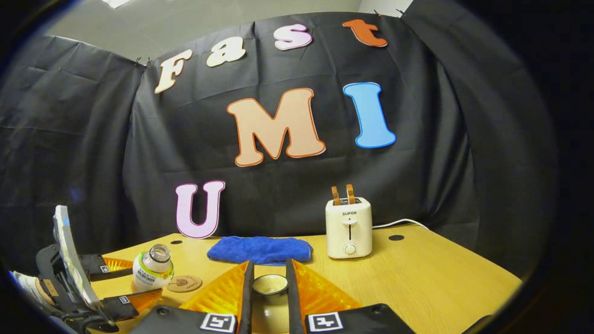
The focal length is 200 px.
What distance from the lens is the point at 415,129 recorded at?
2.260ft

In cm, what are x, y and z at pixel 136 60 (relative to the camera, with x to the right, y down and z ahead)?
(-136.2, -114.4, 98.9)

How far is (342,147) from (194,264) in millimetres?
715

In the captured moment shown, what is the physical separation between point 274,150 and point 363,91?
1.600 feet

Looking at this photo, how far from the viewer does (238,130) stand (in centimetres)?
81.4

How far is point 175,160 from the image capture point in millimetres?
865

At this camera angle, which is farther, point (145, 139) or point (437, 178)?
point (145, 139)

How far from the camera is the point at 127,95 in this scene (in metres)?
0.909

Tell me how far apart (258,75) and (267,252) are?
88.0 centimetres

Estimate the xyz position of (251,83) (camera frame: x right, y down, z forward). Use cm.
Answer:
(-20.8, -46.9, 84.1)

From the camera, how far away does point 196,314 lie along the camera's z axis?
51 mm

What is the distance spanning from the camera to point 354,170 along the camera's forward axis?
741mm

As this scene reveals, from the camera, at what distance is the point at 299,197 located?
0.776 meters

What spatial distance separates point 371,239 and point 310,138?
48.7 cm

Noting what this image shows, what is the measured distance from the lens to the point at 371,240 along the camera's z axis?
18.52 inches

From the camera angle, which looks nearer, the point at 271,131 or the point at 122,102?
the point at 271,131

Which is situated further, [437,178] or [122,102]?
[122,102]

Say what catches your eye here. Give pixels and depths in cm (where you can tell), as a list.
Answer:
- teacup lid (270,285): 10.9 cm
- wooden desk (427,282)
